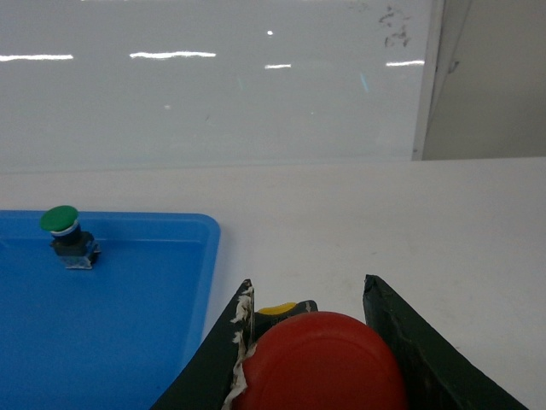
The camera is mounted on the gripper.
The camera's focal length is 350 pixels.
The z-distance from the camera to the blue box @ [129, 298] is 373 mm.
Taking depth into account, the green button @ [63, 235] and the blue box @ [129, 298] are 95 mm apart.
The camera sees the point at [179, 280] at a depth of 392 mm.
